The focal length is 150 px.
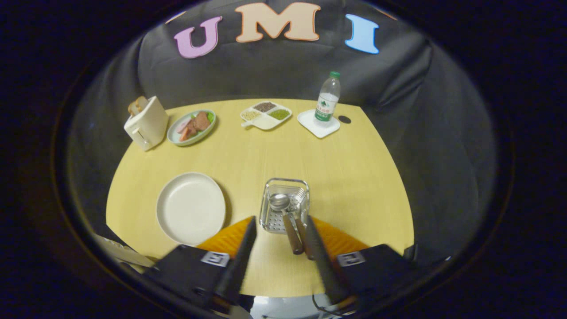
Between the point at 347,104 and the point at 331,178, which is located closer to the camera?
the point at 331,178

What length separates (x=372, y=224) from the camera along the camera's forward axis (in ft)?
1.014

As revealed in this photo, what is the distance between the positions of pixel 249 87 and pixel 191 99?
390mm

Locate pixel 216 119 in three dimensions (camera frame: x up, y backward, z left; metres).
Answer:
(0.217, -0.528, 0.290)

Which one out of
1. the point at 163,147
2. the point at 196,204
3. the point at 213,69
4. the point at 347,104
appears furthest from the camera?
the point at 347,104

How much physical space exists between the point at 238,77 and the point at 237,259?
78.9cm

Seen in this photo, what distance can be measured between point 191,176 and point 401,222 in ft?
2.083

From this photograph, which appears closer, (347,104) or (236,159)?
(236,159)

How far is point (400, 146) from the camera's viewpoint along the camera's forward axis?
0.651 meters

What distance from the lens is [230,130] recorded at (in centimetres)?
48.6

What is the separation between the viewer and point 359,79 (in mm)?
515

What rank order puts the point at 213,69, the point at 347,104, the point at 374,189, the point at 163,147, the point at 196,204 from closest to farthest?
the point at 196,204 → the point at 374,189 → the point at 163,147 → the point at 213,69 → the point at 347,104

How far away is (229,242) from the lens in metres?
0.086

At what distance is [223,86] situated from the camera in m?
0.612

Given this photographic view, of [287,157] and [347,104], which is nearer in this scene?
[287,157]

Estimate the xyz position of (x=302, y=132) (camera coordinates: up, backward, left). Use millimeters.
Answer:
(131, -489, -54)

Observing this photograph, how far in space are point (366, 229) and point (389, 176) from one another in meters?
0.223

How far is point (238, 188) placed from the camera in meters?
0.359

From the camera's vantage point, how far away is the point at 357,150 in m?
0.452

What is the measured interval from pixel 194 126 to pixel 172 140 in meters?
0.114

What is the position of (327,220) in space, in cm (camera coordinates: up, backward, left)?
(-15.3, -32.0, -9.9)

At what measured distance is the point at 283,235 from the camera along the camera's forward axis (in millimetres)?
294

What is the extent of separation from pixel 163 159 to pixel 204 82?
517mm
